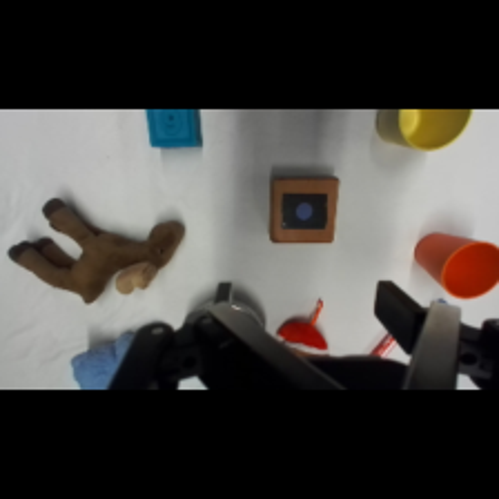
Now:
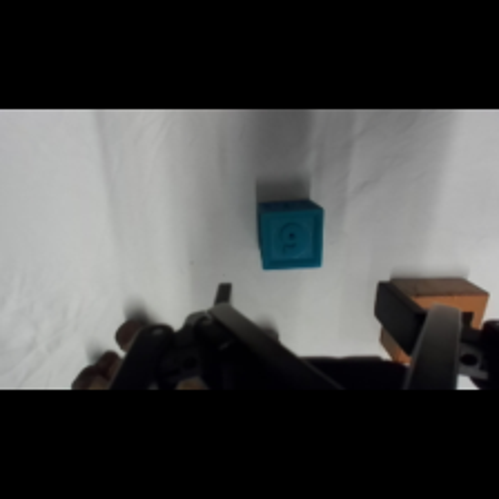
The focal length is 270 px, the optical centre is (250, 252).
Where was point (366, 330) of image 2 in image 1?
[257, 223]
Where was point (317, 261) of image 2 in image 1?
[194, 142]
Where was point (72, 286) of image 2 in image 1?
[13, 177]
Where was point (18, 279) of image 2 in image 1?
out of view
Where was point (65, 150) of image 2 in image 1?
out of view
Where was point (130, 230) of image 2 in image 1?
[57, 128]
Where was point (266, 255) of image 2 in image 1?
[153, 135]
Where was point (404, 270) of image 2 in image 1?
[282, 168]
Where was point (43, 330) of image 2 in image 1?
out of view
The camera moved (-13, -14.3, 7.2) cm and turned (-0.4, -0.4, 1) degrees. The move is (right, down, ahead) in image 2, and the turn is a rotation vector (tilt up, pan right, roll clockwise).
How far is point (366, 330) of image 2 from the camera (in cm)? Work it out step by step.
Match in image 1: (257, 223)
Lens distortion: small
Without the rotation = (257, 223) rotated by (0.4, 0.4, -1) degrees = (258, 221)
Disparity in y = 221 - 330 = -109 px
Pixels from centre = 221 - 252 = -31 px
Depth = (focal length · move down - pixels from centre · move ahead) / disparity = (270 · (-14.3) - (-31) · 7.2) / (-109) = (-3861 - (-223.2)) / (-109) = -3637.8 / (-109) = 33.4 cm
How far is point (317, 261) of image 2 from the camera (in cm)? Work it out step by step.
Match in image 1: (194, 142)
Lens distortion: small
Without the rotation = (194, 142) rotated by (0.4, 0.4, -1) degrees = (194, 141)
Disparity in x = 194 - 317 = -123 px
Pixels from centre = 194 - 250 = -56 px
Depth = (focal length · move right - pixels from centre · move ahead) / disparity = (270 · (-13) - (-56) · 7.2) / (-123) = (-3510 - (-403.2)) / (-123) = -3106.8 / (-123) = 25.3 cm
